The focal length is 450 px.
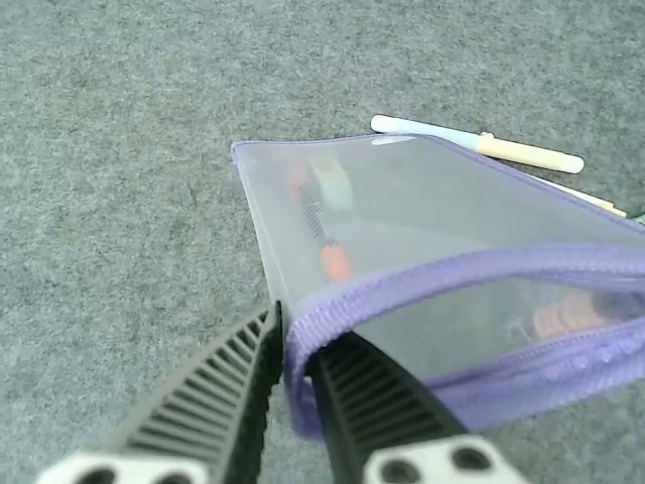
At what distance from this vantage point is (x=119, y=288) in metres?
0.270

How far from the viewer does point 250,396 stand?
93mm

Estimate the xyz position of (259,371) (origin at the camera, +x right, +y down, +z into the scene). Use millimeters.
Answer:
(-14, 29, 103)

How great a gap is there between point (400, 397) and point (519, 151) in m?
0.253

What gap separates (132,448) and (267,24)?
320mm

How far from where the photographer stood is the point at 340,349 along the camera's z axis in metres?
0.111

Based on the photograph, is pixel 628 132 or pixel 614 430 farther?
pixel 628 132

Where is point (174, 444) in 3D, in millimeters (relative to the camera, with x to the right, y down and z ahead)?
(-26, 35, 80)

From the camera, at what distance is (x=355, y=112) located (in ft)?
1.031

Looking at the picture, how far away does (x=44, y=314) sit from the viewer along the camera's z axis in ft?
0.864

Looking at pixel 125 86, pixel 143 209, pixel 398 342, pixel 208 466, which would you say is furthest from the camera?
pixel 125 86

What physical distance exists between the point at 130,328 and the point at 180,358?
0.113ft

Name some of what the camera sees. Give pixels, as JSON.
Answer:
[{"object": "yellow pen", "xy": [604, 205]}, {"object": "orange-tipped pen", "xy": [325, 237]}, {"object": "pouch", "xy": [423, 232]}]

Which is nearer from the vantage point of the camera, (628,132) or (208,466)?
(208,466)

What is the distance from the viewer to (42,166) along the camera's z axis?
290 mm

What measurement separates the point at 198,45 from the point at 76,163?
0.384 feet

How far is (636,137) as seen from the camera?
0.321m

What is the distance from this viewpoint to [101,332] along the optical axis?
26.2 cm
